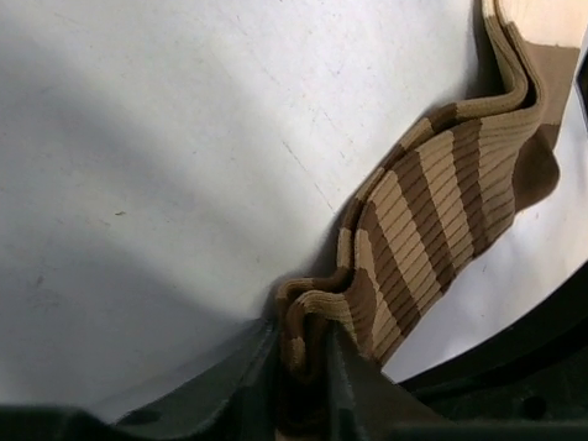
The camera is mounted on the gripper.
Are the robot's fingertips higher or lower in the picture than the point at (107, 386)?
higher

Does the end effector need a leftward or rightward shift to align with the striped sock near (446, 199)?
right

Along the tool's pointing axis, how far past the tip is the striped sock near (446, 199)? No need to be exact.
approx. 2 in

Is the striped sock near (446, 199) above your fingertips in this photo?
yes

